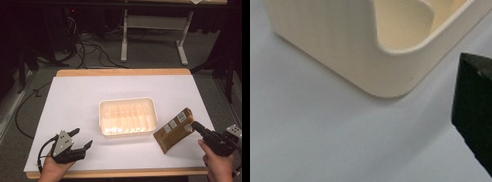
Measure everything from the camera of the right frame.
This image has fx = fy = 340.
Query: Point (440, 168) closer than 6 inches to the lens? True or false?
Result: false
Query: Find the depth of point (260, 42).
Result: about 10.2 inches
Query: From point (260, 42), how far is point (440, 168)?
Result: about 6.3 inches
Query: Estimate how far from the lens point (314, 133) is.
Result: about 8.2 inches
Query: Report the depth value at point (346, 154).
Result: about 7.8 inches
Query: Tell me the distance from the viewpoint to point (406, 2).
Result: about 7.9 inches
Query: How far does point (423, 112) lie from the point of view of this shot?
Result: about 8.7 inches
Query: If I'm looking through this camera, how far away is point (378, 153)?
Result: about 7.9 inches
